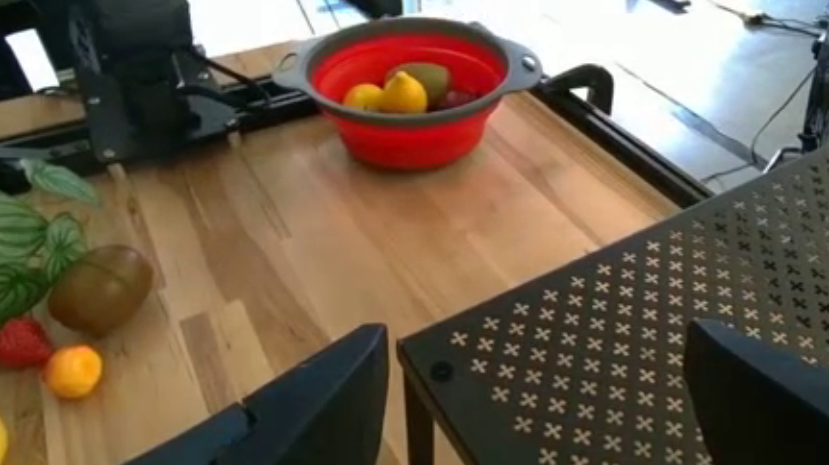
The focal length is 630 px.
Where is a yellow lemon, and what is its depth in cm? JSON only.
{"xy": [402, 91], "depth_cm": 58.4}
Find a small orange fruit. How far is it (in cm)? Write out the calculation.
Pixel: (74, 367)
Edges: (72, 346), (72, 398)
Size in pixels = 398 − 346 = 52 px
True size ≈ 3.3 cm
Distance from the camera = focal length × true size ÷ size in pixels = 630 × 3.3 ÷ 52 = 40.0 cm
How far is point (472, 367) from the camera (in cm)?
25.5
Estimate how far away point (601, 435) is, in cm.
23.3
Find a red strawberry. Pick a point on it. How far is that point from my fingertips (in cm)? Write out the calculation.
Where the fingertips would meet: pixel (549, 341), depth ≈ 10.9 cm
Red strawberry: pixel (22, 348), depth ≈ 40.3 cm
Ahead = object depth − fingertip depth = 40.3 − 10.9 = 29.4 cm
Right of the fingertips ≈ -31.6 cm
Down from the fingertips ≈ 5.6 cm
Straight-line distance = √(ahead² + right² + down²) = √(29.4² + (-31.6)² + 5.6²) = 43.5 cm
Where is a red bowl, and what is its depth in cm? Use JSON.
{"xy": [397, 141], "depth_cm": 53.9}
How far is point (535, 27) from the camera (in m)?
3.043
